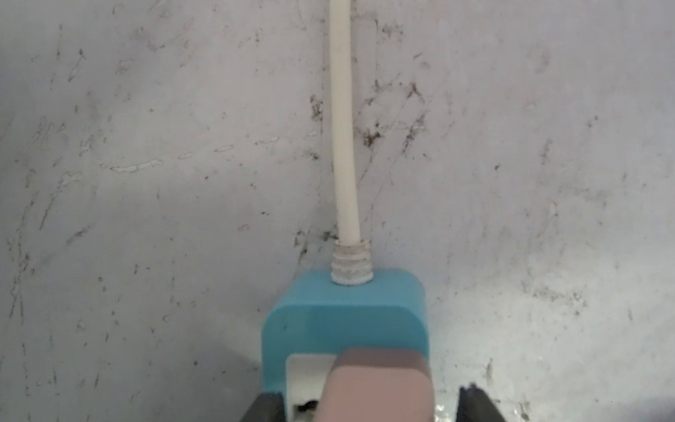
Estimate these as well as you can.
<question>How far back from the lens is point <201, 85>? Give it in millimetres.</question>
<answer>Around 150 mm</answer>
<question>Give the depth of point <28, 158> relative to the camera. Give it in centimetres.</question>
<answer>Around 16.5 cm</answer>
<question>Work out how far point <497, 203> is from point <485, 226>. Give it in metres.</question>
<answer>Around 0.009 m</answer>
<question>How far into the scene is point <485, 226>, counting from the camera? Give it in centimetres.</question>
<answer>Around 13.9 cm</answer>
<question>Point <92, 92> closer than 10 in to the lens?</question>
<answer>Yes</answer>
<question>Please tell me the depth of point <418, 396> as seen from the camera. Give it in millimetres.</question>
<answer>Around 90 mm</answer>
